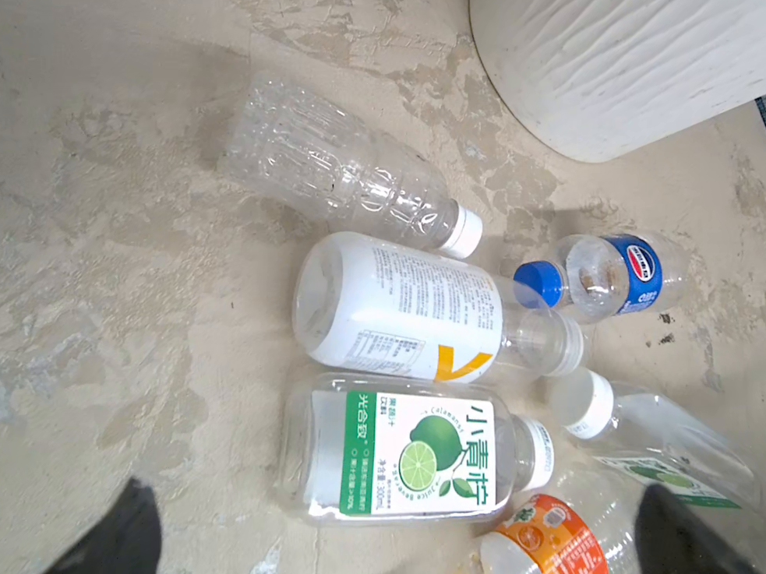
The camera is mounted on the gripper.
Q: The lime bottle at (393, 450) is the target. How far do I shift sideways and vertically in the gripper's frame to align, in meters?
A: Left: 0.005 m, down: 0.131 m.
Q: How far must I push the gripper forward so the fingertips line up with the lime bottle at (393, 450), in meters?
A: 0.122 m.
